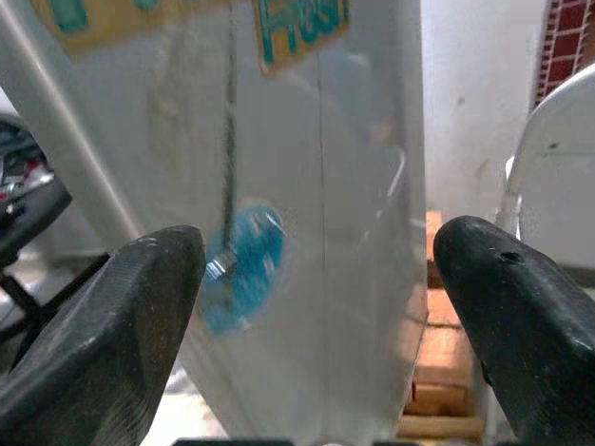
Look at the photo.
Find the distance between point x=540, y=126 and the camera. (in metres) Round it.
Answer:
0.43 m.
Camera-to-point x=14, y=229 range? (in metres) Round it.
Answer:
0.92 m.
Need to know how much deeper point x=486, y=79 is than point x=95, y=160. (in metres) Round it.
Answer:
0.70 m.
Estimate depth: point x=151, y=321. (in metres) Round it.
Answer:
0.07 m.
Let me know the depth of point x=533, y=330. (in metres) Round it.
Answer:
0.06 m.
